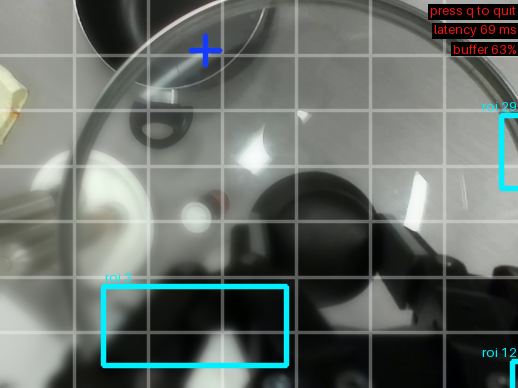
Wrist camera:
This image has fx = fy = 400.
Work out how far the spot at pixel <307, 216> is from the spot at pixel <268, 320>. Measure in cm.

6.9 cm

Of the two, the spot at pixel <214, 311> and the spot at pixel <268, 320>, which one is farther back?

the spot at pixel <214, 311>

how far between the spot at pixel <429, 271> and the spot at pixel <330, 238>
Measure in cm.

4.0 cm

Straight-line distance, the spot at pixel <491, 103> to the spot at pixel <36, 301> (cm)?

78.8 cm

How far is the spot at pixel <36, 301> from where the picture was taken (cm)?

73.0 cm

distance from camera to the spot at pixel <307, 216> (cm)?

15.7 cm

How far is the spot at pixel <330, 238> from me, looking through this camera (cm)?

15.5 cm

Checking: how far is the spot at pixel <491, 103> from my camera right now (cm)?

20.8 cm

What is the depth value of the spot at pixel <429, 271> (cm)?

12.4 cm

